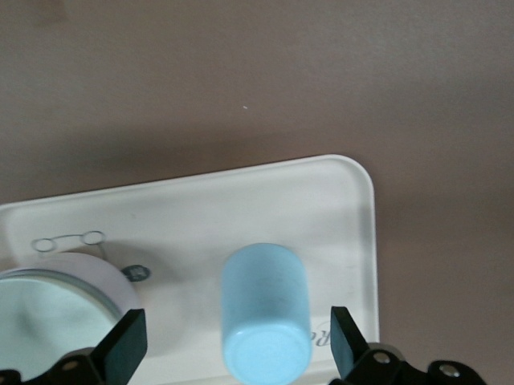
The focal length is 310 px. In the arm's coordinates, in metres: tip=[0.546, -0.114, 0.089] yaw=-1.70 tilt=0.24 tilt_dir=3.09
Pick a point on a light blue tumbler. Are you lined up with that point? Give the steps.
Light blue tumbler: pixel (265, 317)
Spot straight below the gripper: (244, 235)
Offset right in the image ≈ 0.013 m
Offset up in the image ≈ -0.017 m
Image right, in the arm's axes = (cos(yaw), sin(yaw)) = (cos(-1.70), sin(-1.70)) = (-0.129, -0.992)
Image up, in the arm's axes = (-sin(yaw), cos(yaw)) = (0.992, -0.129)
Move = offset right · image right + offset up · image up = 0.013 · (-0.129, -0.992) + (-0.017) · (0.992, -0.129) = (-0.019, -0.011) m
Goal = tip + move = (0.546, -0.114) + (-0.019, -0.011) = (0.527, -0.125) m
Length of the move = √((-0.019)² + (-0.011)²) = 0.022 m
Lined up (within 0.02 m)? 0.022 ≥ 0.02, so no
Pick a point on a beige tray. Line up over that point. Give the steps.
Beige tray: pixel (352, 208)
Spot straight below the gripper: (244, 235)
Offset right in the image ≈ 0.087 m
Offset up in the image ≈ 0.019 m
Image right, in the arm's axes = (cos(yaw), sin(yaw)) = (cos(-1.70), sin(-1.70)) = (-0.129, -0.992)
Image up, in the arm's axes = (-sin(yaw), cos(yaw)) = (0.992, -0.129)
Move = offset right · image right + offset up · image up = 0.087 · (-0.129, -0.992) + 0.019 · (0.992, -0.129) = (0.008, -0.089) m
Goal = tip + move = (0.546, -0.114) + (0.008, -0.089) = (0.554, -0.203) m
Length of the move = √(0.008² + (-0.089)²) = 0.089 m
Lined up already (within 0.02 m)? 0.089 ≥ 0.02, so no
